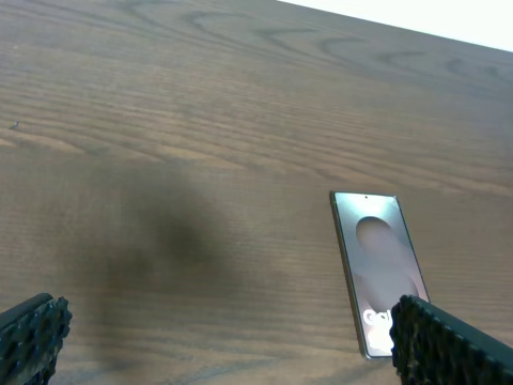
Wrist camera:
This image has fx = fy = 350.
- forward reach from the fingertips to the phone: 19 cm
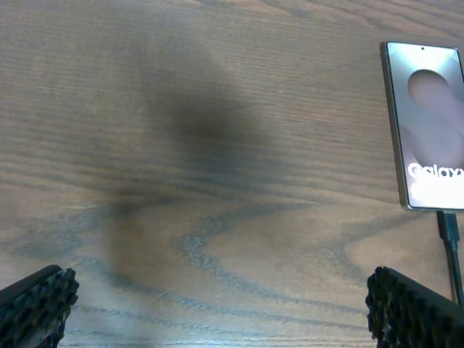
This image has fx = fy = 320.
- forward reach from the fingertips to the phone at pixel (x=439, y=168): 18 cm
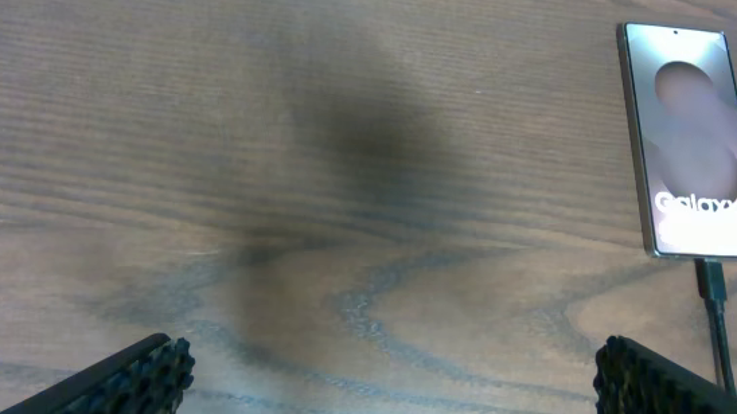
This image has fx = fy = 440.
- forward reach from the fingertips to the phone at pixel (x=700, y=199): 18 cm
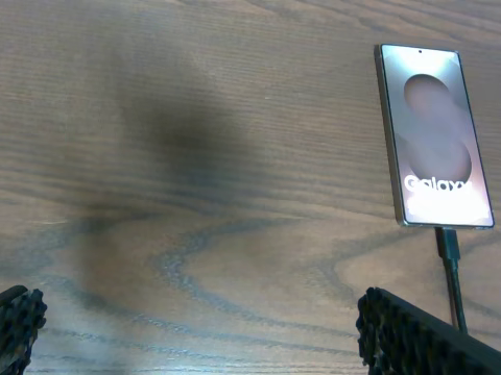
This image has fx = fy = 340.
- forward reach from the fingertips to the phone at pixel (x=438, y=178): 18 cm
